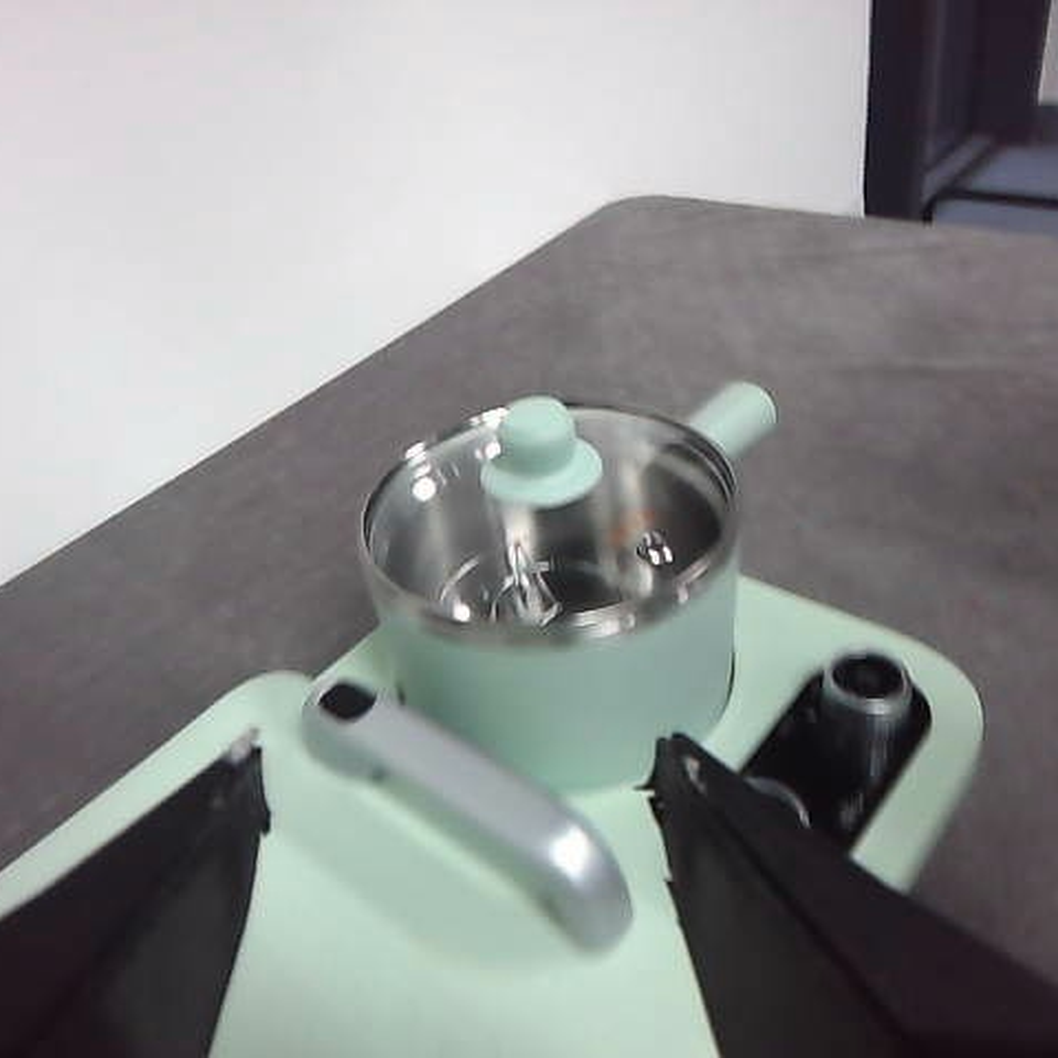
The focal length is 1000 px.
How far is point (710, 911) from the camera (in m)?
0.100
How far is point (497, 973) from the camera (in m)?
0.315
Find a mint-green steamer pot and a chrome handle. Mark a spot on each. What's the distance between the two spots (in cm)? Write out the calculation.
Mint-green steamer pot: at (552, 649), depth: about 35.6 cm
Chrome handle: at (468, 796), depth: about 32.9 cm
Offset in the image plane: about 5.4 cm
Depth offset = 35.6 - 32.9 = 2.7 cm
Straight-line distance = sqrt(offset in the image plane^2 + depth offset^2) = sqrt(5.4^2 + 2.7^2) = 6.0 cm
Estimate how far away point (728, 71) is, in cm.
118.0
